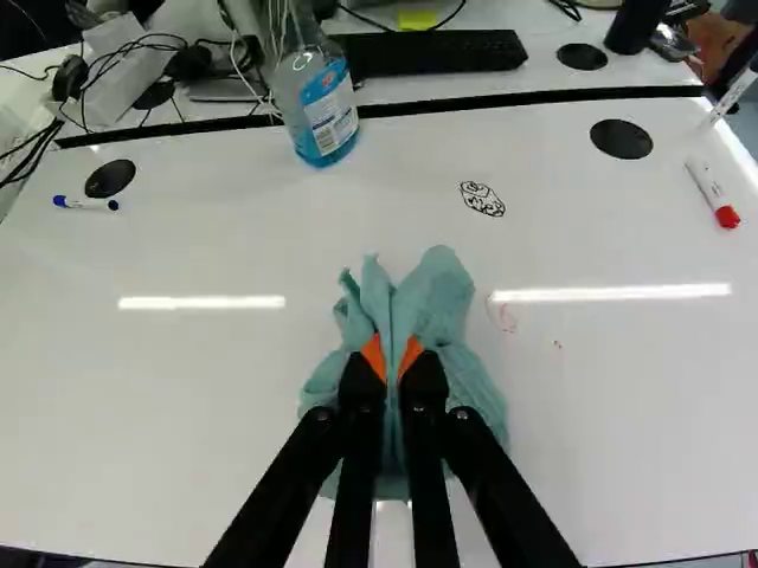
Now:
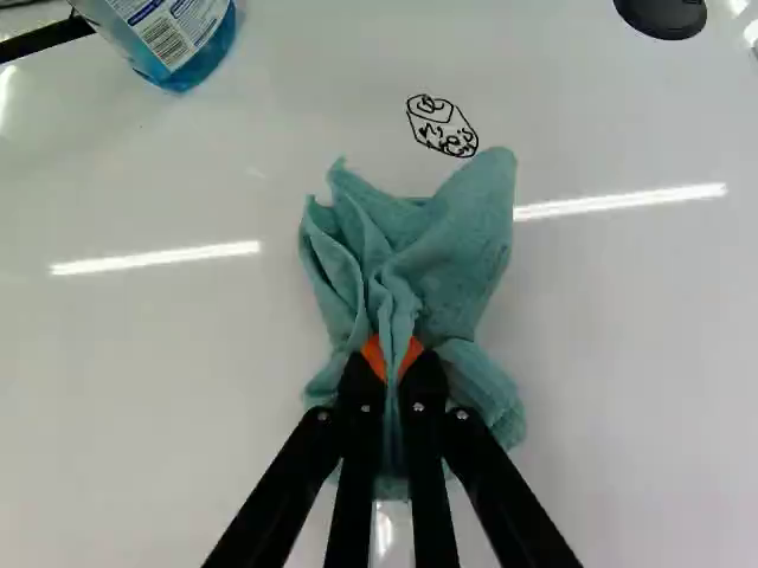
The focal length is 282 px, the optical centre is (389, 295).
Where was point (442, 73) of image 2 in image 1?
[482, 171]
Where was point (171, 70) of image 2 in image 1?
[322, 155]
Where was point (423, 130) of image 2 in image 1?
[470, 200]
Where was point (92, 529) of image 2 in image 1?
[213, 435]
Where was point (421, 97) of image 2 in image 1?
[469, 182]
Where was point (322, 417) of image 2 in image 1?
on the gripper
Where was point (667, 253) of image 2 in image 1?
[630, 280]
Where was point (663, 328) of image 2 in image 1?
[632, 325]
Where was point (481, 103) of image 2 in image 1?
[506, 188]
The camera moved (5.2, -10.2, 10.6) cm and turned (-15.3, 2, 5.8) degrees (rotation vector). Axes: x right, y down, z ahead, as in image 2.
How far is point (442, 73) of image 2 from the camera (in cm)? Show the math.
In image 1: (482, 171)
Lens distortion: small
Without the rotation = (482, 171) rotated by (15.3, -2, -5.8) degrees = (468, 58)
Disparity in x = 468 − 442 = 26 px
Pixels from centre = 468 − 389 = 79 px
Depth = (focal length × move right − pixels from centre × move ahead) / disparity = (282 × 5.2 − 79 × 10.6) / 26 = (1466.4 − 837.4) / 26 = 629 / 26 = 24.2 cm
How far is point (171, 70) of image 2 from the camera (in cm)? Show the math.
In image 1: (322, 155)
Lens distortion: too large to triangulate
Estimated depth ≈ 24.2 cm
